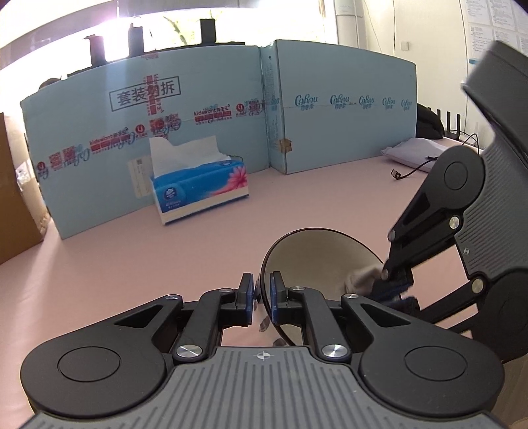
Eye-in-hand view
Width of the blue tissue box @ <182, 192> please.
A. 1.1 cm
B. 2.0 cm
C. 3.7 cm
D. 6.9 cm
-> D.
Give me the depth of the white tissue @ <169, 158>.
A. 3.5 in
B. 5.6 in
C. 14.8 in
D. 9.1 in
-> C.
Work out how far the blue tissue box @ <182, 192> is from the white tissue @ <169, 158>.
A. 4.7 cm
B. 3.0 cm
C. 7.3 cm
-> C.
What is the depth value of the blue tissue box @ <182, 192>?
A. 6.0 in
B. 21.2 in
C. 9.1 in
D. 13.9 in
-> D.
